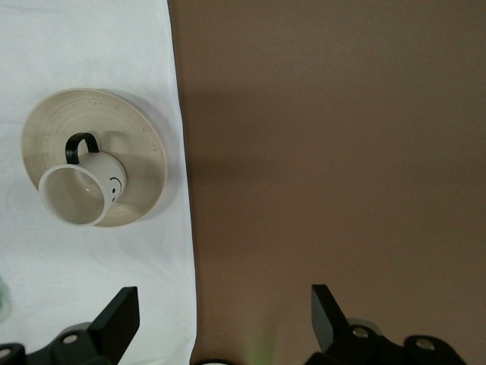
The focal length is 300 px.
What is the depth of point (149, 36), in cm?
41.5
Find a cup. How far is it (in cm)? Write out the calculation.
Position in the image: (78, 190)
Endpoints: (57, 216), (105, 152)
Size in pixels = √((105 - 57)² + (216 - 152)²) = 80 px
Physical size ≈ 11.7 cm
Distance = focal length · physical size / size in pixels = 300 · 11.7 / 80 = 43.9 cm
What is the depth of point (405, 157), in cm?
46.9
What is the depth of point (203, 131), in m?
0.464
